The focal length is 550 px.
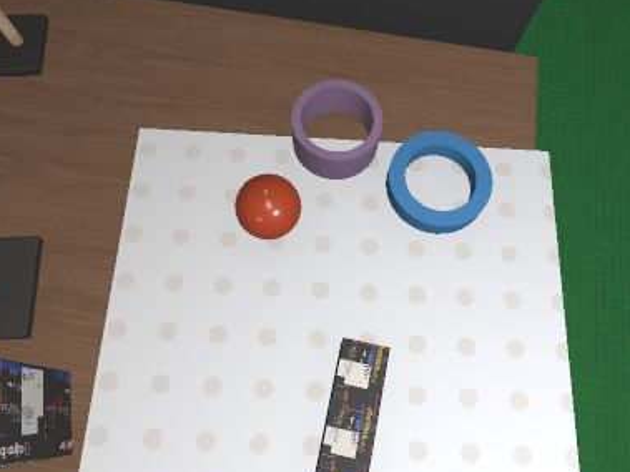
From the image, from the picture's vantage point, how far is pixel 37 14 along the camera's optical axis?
2.134 feet

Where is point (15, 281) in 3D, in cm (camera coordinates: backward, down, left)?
(-54.8, 4.4, 29.2)

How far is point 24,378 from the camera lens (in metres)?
0.445

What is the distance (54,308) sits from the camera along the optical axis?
0.555 meters

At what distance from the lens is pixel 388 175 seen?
583mm

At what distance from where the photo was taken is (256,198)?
52.8 centimetres

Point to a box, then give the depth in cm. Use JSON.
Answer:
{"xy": [344, 452], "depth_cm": 47.8}

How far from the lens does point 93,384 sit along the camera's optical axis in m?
0.532

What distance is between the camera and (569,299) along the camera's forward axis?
1.462 m

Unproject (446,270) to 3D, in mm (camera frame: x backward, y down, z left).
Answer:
(-570, 35, -138)

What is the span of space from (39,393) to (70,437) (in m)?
0.072

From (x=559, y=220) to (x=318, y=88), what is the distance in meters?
1.179

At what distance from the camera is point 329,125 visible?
62.3 centimetres
